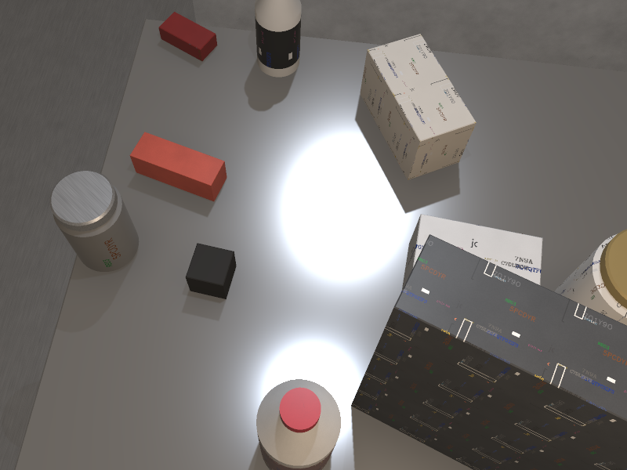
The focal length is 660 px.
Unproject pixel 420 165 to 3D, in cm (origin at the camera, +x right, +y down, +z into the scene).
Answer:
(11.9, -7.7, 73.4)

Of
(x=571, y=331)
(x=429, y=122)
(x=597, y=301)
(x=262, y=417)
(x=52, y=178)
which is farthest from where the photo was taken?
(x=52, y=178)

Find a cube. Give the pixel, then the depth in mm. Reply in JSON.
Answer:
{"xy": [211, 271], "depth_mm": 654}

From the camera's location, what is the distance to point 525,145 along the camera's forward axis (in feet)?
2.57

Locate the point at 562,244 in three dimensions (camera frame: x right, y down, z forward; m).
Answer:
(0.273, 0.011, 0.726)

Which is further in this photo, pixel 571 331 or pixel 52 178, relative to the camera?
pixel 52 178

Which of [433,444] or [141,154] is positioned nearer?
[433,444]

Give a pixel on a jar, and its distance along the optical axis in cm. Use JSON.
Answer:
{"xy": [94, 220], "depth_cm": 59.7}

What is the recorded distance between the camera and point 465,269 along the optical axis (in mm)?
404

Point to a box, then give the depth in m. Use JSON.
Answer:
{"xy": [415, 106], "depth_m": 0.704}

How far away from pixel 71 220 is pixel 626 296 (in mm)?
487

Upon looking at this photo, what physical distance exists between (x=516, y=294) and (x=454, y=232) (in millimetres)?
254

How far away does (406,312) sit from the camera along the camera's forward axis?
0.39 meters

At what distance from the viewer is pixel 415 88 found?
0.71 m

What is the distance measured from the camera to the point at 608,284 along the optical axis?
572mm

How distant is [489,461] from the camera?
22.38 inches

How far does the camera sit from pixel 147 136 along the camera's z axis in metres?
0.72

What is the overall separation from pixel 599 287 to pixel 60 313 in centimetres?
51.5

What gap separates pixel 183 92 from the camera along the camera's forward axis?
796mm

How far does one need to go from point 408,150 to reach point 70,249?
1066 mm
